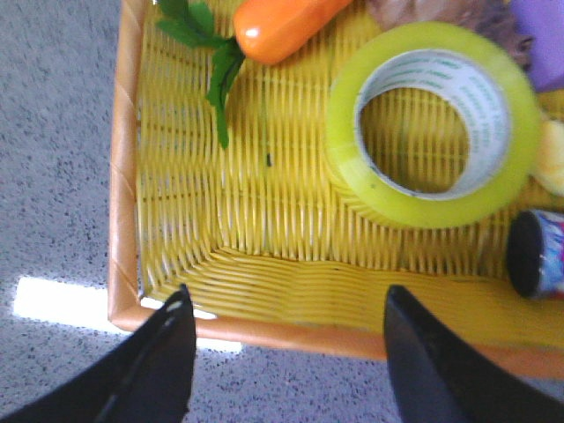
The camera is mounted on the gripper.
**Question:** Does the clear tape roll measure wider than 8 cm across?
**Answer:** Yes

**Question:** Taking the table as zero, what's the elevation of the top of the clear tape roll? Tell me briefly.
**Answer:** It reaches 5.7 cm.

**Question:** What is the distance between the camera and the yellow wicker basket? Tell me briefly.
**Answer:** 27.1 cm from the camera.

